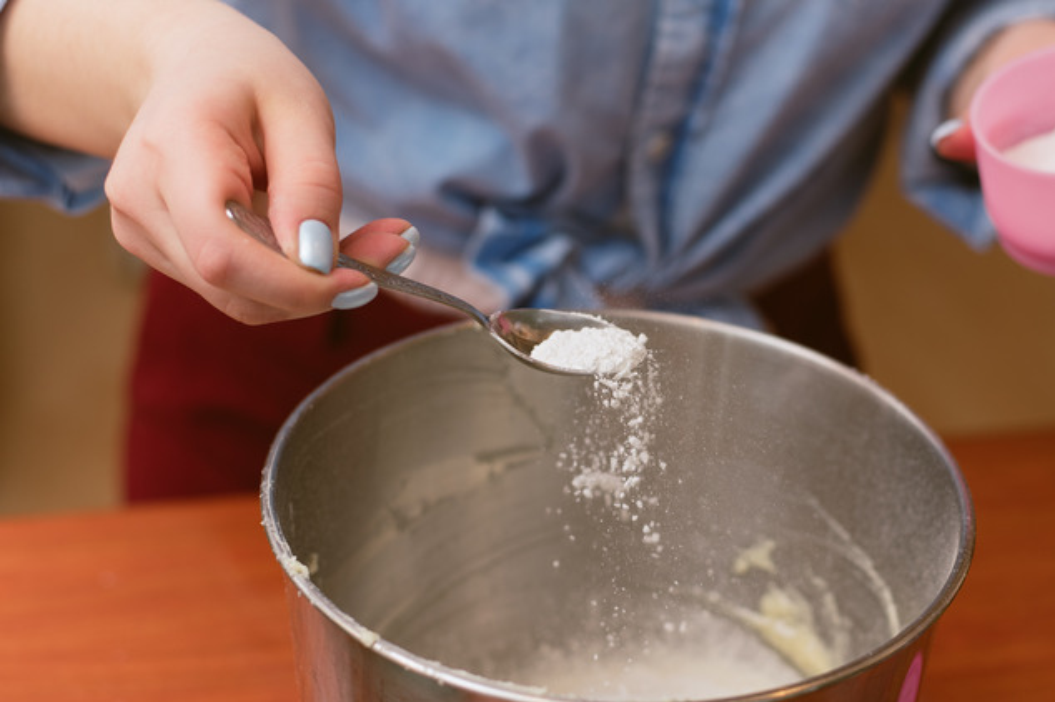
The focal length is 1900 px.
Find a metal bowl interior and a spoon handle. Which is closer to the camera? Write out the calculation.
Metal bowl interior: pixel (593, 578), depth ~ 60.7 cm
Spoon handle: pixel (355, 265), depth ~ 51.5 cm
Comparison: 51.5 < 60.7
Answer: spoon handle
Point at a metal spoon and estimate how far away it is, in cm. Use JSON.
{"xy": [498, 325], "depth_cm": 55.4}
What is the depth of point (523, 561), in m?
0.618
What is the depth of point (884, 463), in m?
0.574
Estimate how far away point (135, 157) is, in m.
0.521
